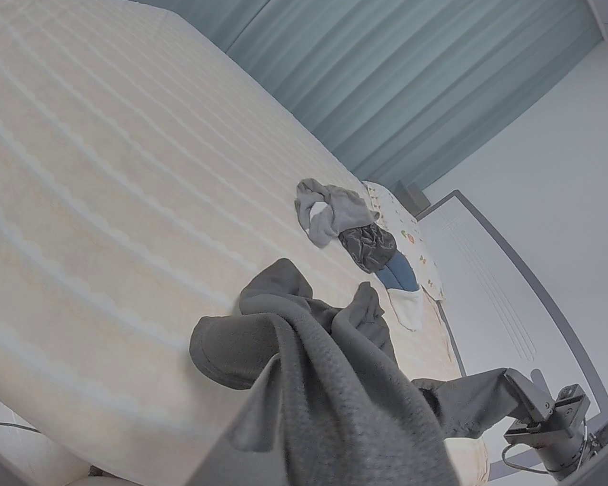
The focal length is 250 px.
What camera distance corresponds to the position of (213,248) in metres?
0.336

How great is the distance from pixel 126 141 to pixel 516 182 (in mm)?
1699

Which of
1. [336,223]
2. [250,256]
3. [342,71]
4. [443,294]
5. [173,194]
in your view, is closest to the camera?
[173,194]

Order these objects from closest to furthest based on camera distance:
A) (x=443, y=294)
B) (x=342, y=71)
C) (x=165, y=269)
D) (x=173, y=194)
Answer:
(x=165, y=269)
(x=173, y=194)
(x=443, y=294)
(x=342, y=71)

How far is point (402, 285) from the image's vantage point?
0.701 m

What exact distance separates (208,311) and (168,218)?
0.135 meters

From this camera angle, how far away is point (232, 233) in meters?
0.381

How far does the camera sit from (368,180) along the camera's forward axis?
1784 mm

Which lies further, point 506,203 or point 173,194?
point 506,203

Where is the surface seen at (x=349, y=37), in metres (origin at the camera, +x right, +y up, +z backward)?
(0.281, 1.241, -1.198)

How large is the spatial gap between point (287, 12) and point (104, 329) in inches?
68.87

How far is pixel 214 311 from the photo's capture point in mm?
283

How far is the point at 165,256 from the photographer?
270mm

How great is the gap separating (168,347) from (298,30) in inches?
67.12

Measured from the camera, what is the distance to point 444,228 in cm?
134.3

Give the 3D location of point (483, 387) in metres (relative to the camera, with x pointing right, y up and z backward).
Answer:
(0.174, -0.142, -0.188)

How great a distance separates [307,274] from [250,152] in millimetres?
342

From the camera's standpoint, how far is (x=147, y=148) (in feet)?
1.096

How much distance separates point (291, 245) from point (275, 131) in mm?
555

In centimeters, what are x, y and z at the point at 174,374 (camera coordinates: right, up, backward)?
(-12.4, -12.9, -20.7)

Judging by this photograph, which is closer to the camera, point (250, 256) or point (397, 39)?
point (250, 256)

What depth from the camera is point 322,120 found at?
1.524 metres

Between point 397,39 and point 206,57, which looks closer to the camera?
point 206,57
